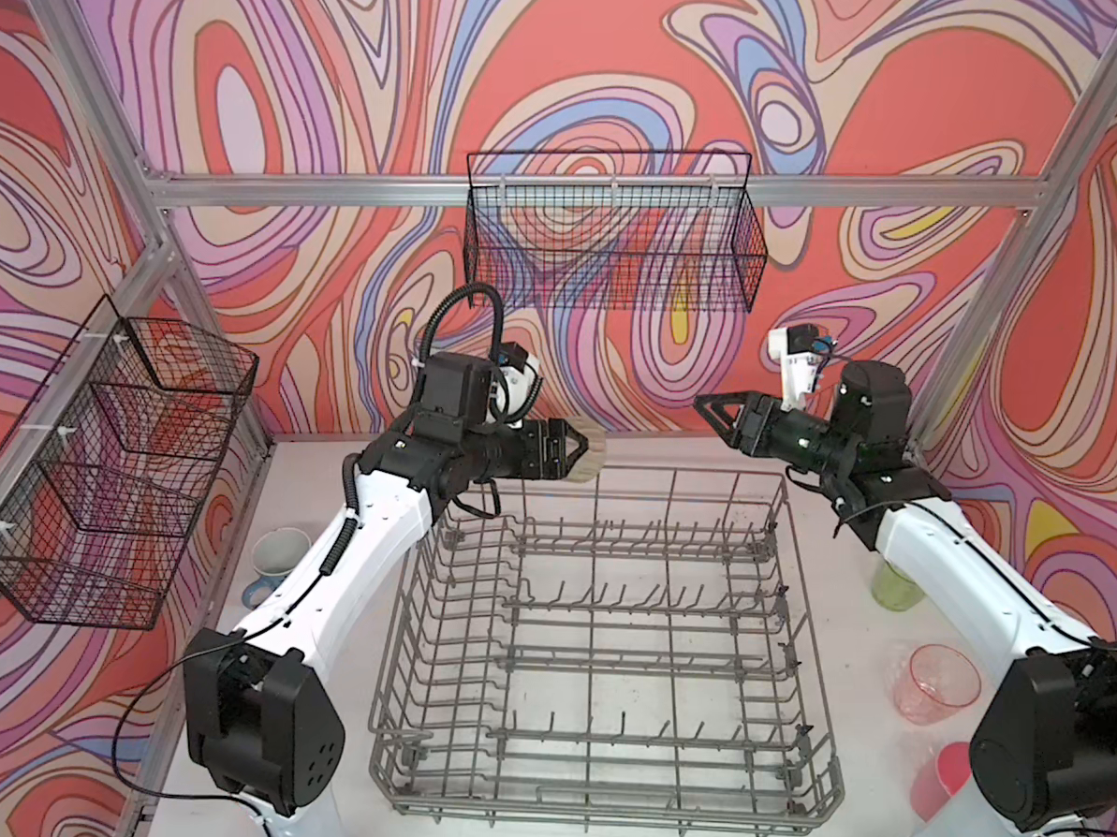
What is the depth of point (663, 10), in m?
0.807
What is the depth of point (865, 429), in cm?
65.1
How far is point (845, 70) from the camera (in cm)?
84.9
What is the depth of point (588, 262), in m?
1.041
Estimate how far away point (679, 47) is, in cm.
83.2
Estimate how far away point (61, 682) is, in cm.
77.9
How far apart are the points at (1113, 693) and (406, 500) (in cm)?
54.0
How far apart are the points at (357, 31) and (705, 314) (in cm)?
61.5
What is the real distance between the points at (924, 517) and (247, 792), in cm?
59.3
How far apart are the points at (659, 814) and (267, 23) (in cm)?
98.3
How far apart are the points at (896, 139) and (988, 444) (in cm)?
48.7
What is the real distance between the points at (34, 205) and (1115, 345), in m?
1.250
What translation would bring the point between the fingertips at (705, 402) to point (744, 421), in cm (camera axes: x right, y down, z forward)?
2.5, 3.3, -8.1
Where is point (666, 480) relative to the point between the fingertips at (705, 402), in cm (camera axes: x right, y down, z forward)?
-2.1, 8.9, 16.8
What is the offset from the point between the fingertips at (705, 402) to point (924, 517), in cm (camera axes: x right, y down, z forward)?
14.2, 13.3, -22.5
